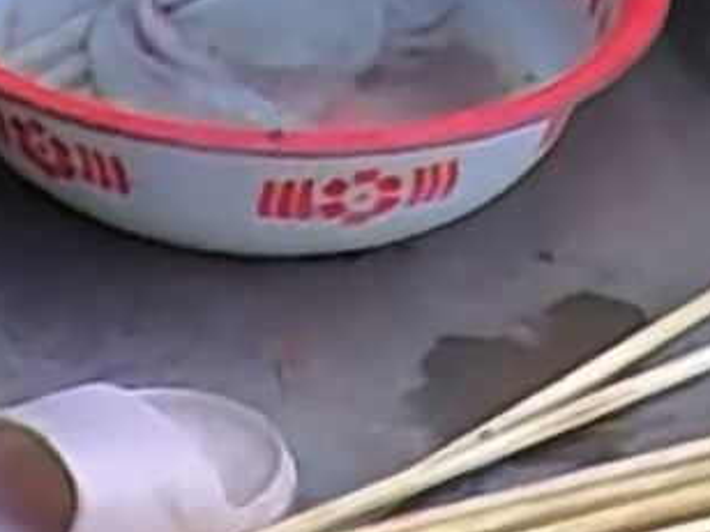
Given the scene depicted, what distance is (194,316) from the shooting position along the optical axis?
0.850m

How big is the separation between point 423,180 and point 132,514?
22.9 cm

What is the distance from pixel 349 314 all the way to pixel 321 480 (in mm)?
101

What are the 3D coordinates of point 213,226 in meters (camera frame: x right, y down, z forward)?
(-0.065, -0.018, 0.833)

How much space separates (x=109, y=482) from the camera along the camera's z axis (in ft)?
2.252

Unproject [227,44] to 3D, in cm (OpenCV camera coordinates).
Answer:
(-7.4, -12.7, 104.1)

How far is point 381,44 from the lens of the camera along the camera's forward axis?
1.072 meters

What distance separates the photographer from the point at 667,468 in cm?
78.9

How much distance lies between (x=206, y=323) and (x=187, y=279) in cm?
3.4

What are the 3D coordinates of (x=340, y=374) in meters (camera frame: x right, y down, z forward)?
(-0.007, 0.050, 0.837)

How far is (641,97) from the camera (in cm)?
102.8

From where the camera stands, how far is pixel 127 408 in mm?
746

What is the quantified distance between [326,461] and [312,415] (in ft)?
0.081

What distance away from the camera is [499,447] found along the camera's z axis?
0.798 metres

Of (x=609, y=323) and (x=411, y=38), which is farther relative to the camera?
(x=411, y=38)

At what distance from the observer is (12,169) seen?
2.856 ft

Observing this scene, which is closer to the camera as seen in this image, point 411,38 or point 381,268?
point 381,268

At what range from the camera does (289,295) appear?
2.835 ft

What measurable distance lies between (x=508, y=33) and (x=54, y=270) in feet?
1.017

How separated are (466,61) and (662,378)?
10.37 inches
